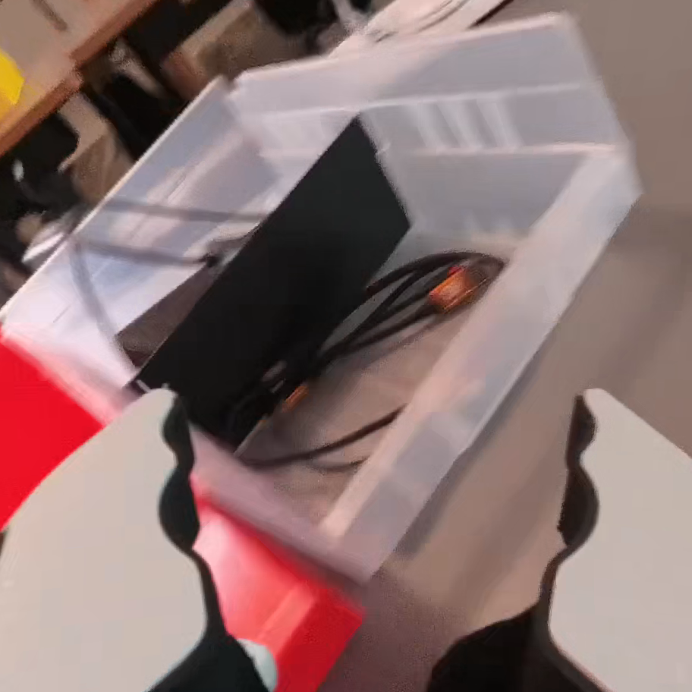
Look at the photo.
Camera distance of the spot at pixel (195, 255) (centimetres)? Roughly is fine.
Approximately 45 cm.
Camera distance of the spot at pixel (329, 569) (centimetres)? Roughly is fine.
Approximately 26 cm.
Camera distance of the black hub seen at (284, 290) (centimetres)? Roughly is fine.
Approximately 35 cm.
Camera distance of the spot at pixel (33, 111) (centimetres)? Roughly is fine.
Approximately 164 cm.
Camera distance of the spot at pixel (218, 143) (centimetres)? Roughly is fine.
Approximately 45 cm.
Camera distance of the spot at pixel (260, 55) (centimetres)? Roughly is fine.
Approximately 357 cm.
